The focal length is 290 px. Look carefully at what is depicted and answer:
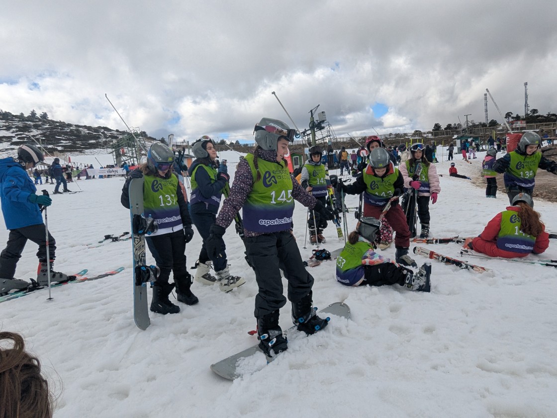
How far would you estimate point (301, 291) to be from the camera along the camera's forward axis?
3012 mm

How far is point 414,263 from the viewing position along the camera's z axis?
4801mm

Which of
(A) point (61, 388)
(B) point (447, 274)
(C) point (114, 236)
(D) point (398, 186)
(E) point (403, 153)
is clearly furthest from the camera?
(E) point (403, 153)

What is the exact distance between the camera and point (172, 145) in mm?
19672

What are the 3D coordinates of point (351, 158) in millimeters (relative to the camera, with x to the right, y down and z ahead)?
(6588, -4519, 26562)

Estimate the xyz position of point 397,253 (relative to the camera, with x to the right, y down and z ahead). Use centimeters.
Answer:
(205, 77, 508)

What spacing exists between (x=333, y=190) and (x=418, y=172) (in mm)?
1908

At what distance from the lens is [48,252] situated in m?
4.62

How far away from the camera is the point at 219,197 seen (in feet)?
15.5

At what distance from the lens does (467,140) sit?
127 feet

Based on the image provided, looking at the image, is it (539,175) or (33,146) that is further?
(539,175)

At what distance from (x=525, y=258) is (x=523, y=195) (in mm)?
1012

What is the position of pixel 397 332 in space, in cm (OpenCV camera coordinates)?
(123, 128, 303)

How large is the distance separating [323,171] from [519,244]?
3727 mm

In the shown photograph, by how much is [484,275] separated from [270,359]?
3359 millimetres

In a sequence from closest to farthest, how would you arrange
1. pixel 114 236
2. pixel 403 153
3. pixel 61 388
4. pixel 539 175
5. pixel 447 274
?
pixel 61 388 < pixel 447 274 < pixel 114 236 < pixel 403 153 < pixel 539 175

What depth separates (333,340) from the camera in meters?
2.92

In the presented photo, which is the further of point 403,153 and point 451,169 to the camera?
point 451,169

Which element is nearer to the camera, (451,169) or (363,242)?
(363,242)

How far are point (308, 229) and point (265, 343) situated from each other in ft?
15.5

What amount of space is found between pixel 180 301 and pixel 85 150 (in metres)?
75.3

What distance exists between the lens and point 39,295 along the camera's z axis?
14.5ft

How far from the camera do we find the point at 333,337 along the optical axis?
296 cm
